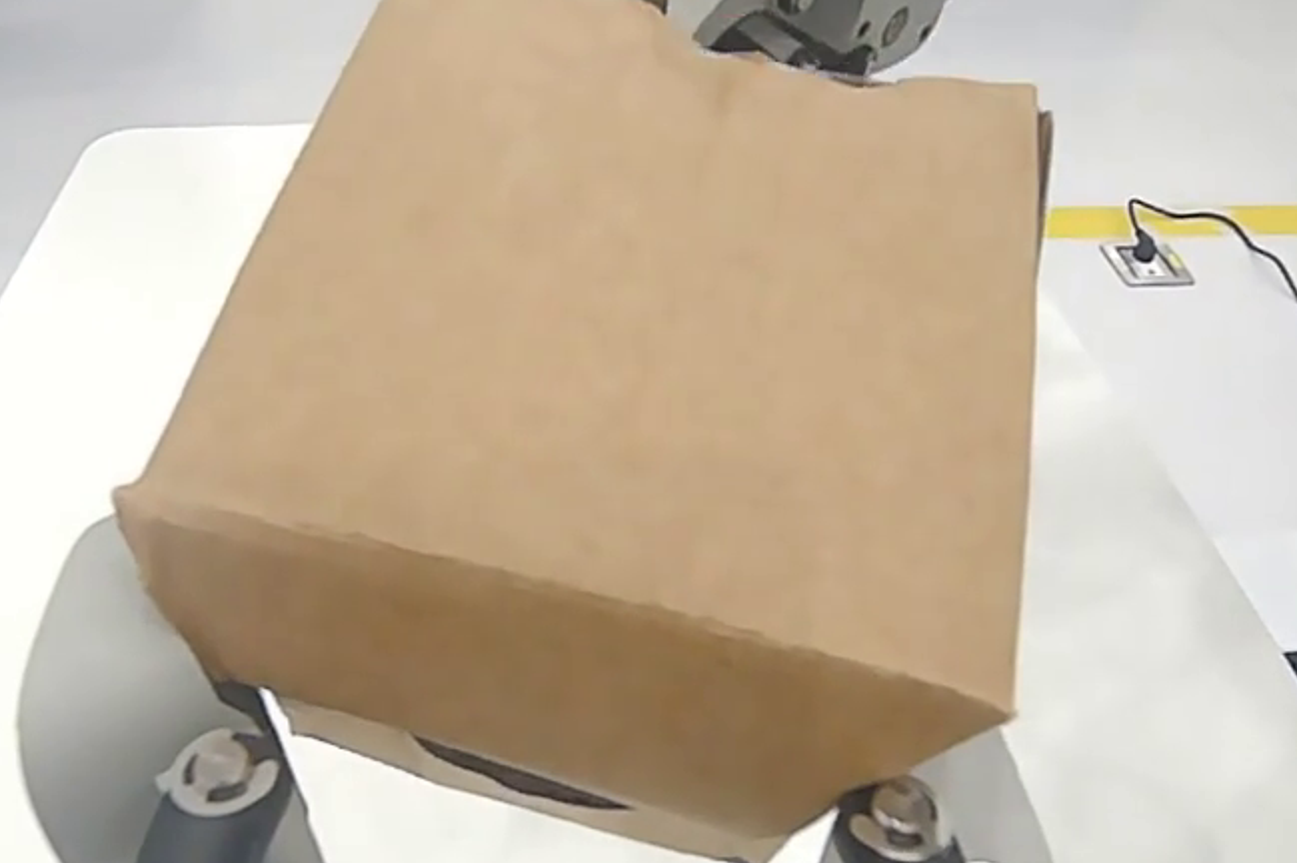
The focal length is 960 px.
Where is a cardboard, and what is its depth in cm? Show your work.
Pixel: (592, 458)
Endpoints: (216, 323), (1025, 506)
Apparent size = sqrt((1025 - 216)^2 + (506 - 323)^2) = 829 px
Actual size: about 8.1 cm
Depth = focal length * actual size / apparent size = 960 * 8.1 / 829 = 9.4 cm
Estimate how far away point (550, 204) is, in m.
0.10
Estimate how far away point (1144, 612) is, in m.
0.40
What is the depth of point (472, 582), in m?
0.09
